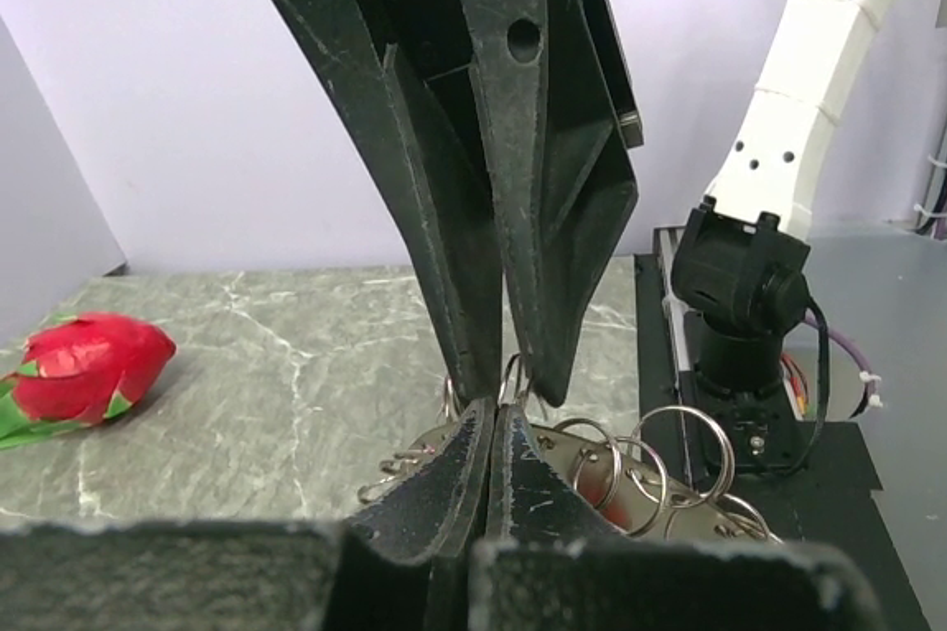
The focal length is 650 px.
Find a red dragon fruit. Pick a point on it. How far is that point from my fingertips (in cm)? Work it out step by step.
Where the fingertips would meet: at (499, 418), depth ≈ 14.9 cm
Red dragon fruit: at (83, 368), depth ≈ 53.0 cm
Ahead = object depth - fingertip depth = 53.0 - 14.9 = 38.1 cm
Right of the fingertips ≈ -36.1 cm
Down from the fingertips ≈ 0.4 cm
Distance = √(ahead² + right² + down²) = √(38.1² + (-36.1)² + 0.4²) = 52.5 cm
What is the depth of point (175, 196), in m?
0.81
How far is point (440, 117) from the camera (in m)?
0.17
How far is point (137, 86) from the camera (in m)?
0.73
